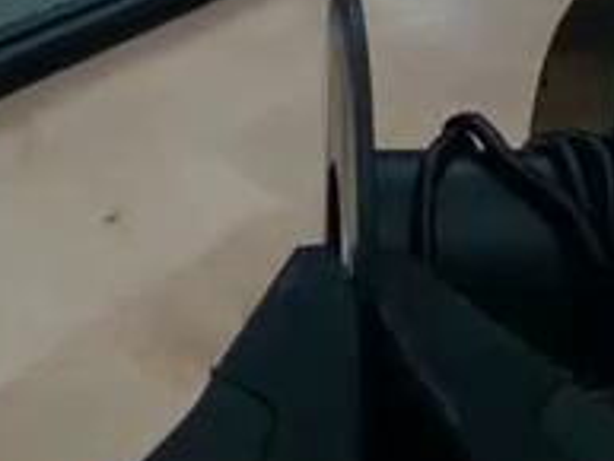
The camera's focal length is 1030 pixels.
By my estimate, point 501,367 is 0.079 m from the camera.
From the viewpoint of this photo, point 427,87 is 0.495 m away.
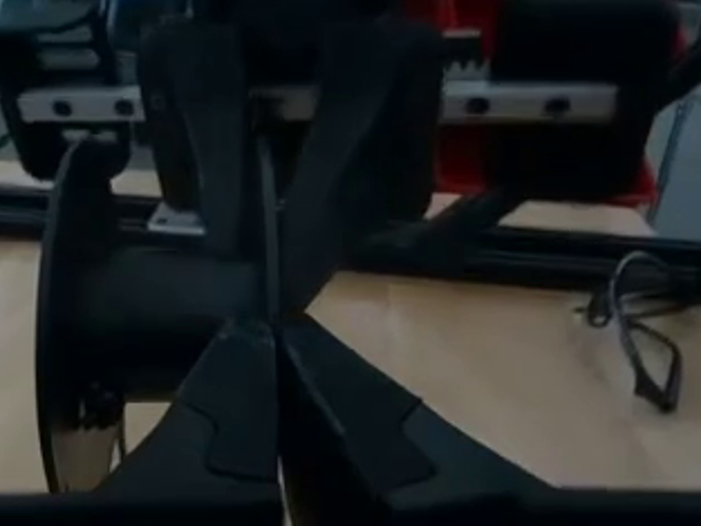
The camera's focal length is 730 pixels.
By my estimate, point 406,406 is 0.077 m from the camera.
From the viewpoint of this photo, point 5,227 is 0.572 m away.
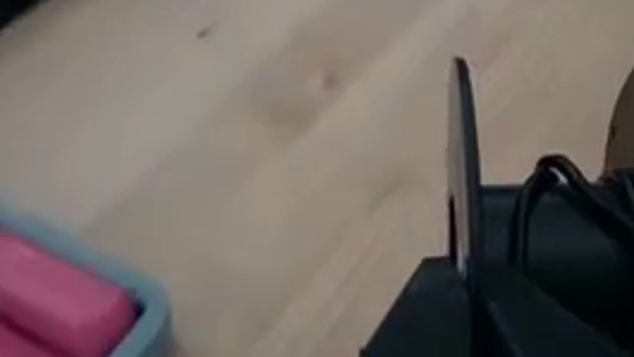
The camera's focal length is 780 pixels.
By my estimate, point 565,351 is 0.075 m from the camera.
From the viewpoint of this photo, point 572,319 is 0.083 m away.
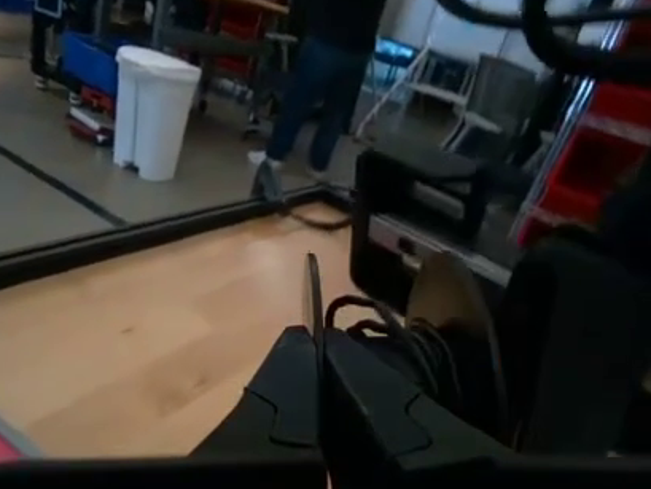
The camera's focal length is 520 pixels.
By my estimate, point 156,86 is 2.514 m from the camera.
From the viewpoint of this photo, point 83,10 is 3.339 m away.
